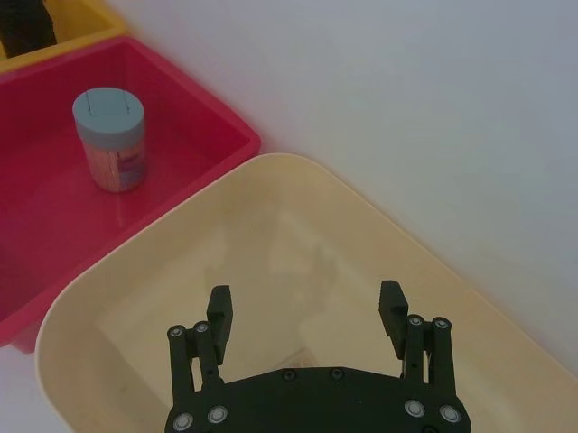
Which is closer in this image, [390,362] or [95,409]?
[95,409]

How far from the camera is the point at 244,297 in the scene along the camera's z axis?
29.8cm

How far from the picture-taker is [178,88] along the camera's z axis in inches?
12.87

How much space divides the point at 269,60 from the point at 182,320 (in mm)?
227

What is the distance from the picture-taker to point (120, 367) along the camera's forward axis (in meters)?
0.250

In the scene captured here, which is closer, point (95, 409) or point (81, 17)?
point (95, 409)

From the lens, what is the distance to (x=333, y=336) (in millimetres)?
303

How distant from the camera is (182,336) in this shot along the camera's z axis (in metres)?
0.142

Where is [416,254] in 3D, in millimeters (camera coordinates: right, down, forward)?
(103, 31, 290)

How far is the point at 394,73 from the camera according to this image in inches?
9.47

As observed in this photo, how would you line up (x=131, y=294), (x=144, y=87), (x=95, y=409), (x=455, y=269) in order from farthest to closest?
(x=144, y=87) > (x=455, y=269) > (x=131, y=294) > (x=95, y=409)

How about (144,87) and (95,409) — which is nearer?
(95,409)

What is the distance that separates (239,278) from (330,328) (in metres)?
0.090

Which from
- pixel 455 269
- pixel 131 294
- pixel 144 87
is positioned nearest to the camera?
pixel 131 294

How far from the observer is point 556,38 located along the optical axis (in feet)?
0.577

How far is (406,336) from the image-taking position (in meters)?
0.144

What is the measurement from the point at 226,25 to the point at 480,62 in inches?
8.38

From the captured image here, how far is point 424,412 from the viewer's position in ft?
0.313

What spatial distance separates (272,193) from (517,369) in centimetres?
25.8

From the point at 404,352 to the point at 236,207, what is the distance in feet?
0.698

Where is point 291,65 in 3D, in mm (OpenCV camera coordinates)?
(0, -125, 293)

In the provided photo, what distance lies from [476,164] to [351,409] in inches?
7.89

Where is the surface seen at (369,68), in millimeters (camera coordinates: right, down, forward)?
(56, -105, 250)
